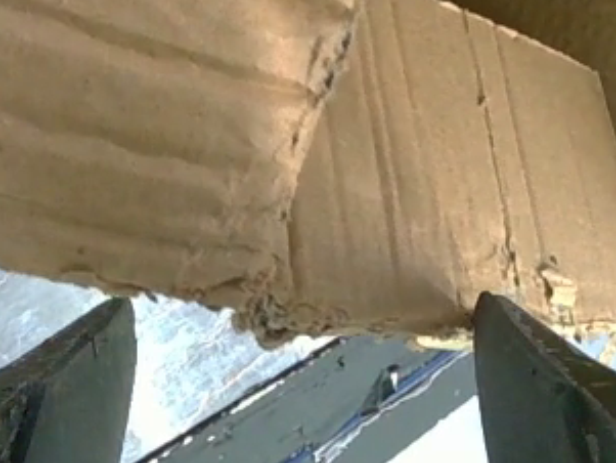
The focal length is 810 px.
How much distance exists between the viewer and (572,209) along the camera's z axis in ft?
0.639

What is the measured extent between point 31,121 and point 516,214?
11.2cm

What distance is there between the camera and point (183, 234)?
0.393 feet

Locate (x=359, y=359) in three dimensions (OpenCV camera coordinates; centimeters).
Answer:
(2.8, 6.9, 43.9)

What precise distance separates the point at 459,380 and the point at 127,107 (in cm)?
43.5

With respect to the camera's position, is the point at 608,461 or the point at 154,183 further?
the point at 154,183

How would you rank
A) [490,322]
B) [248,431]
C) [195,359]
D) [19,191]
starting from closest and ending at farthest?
[19,191]
[490,322]
[195,359]
[248,431]

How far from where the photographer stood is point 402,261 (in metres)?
0.151

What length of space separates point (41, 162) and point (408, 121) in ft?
0.271

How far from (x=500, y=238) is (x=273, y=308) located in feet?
0.212

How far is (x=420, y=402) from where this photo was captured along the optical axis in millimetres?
493

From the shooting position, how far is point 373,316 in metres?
0.143

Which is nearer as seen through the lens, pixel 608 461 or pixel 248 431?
pixel 608 461

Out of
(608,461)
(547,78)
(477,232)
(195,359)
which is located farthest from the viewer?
(195,359)

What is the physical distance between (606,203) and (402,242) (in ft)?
0.263

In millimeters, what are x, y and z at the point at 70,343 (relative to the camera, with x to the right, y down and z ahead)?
(-34, 16, 116)

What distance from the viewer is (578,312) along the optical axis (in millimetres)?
184

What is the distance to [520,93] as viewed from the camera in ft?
0.644

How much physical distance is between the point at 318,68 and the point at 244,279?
1.41 inches

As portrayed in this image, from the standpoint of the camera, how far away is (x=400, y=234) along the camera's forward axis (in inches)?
6.03

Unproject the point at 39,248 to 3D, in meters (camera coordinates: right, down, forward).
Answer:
(-0.038, 0.002, 0.113)

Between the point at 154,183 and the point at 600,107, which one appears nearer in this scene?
the point at 154,183

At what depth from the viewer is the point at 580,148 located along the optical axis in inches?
8.10
